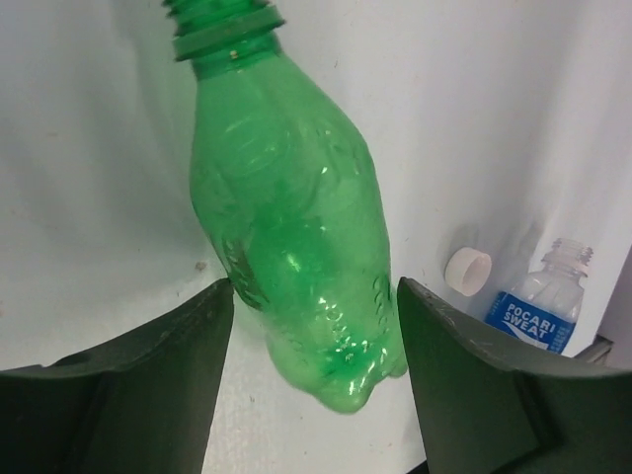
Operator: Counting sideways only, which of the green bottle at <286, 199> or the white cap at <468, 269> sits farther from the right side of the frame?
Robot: the green bottle
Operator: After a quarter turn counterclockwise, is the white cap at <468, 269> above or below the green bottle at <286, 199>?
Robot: above
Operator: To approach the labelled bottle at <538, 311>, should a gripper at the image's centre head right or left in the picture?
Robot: right
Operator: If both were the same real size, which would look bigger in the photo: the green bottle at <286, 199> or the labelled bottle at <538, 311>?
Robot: the green bottle
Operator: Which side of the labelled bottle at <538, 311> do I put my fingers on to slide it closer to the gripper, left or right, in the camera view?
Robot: right
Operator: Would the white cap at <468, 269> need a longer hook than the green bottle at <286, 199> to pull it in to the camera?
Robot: yes
